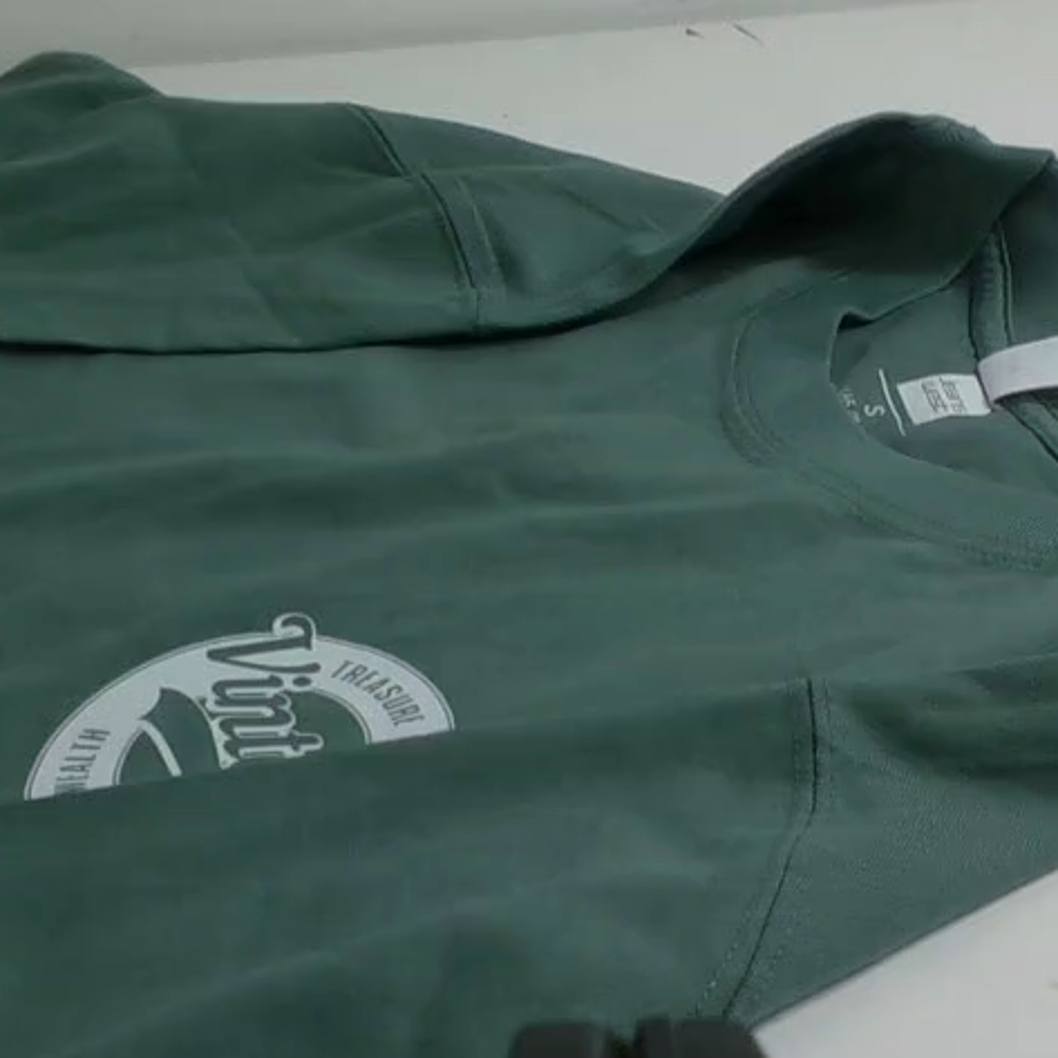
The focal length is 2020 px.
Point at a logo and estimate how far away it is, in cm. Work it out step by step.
Position in the image: (251, 698)
Edges: (61, 726), (407, 665)
Size in the image = sqrt((407 - 61)^2 + (726 - 665)^2) = 351 px
True size ≈ 7.3 cm
Depth = focal length * true size / size in the image = 2020 * 7.3 / 351 = 42.0 cm
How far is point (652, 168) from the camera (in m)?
0.700
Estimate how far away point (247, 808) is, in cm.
39.8
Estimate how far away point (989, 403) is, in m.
0.530
